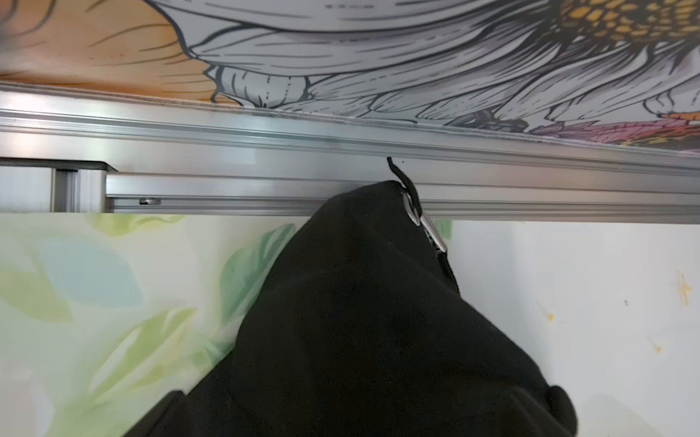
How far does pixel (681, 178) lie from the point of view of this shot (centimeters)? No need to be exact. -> 34
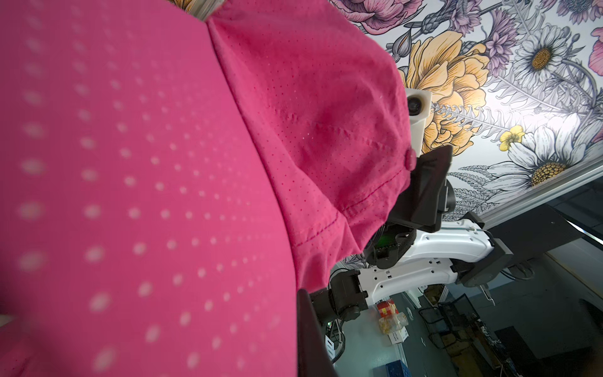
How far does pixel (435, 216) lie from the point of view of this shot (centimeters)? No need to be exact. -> 21
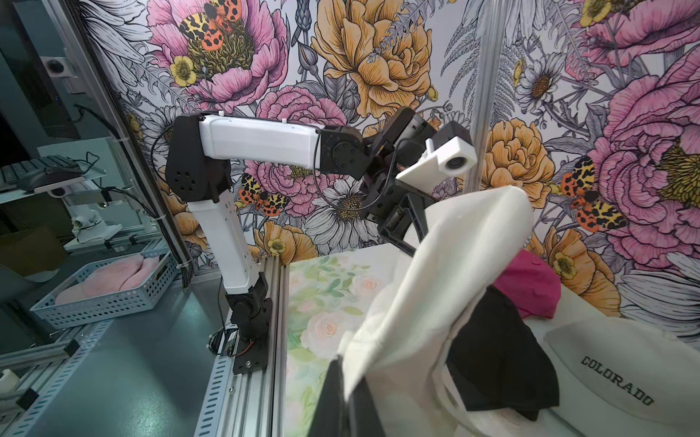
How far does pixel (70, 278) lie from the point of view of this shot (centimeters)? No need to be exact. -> 73
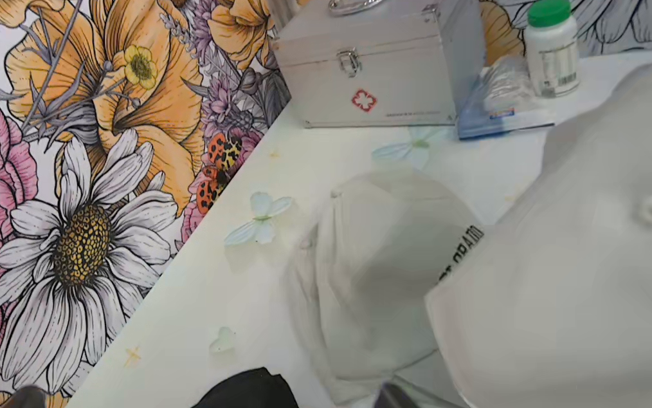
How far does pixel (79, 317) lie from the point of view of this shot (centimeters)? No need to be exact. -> 54
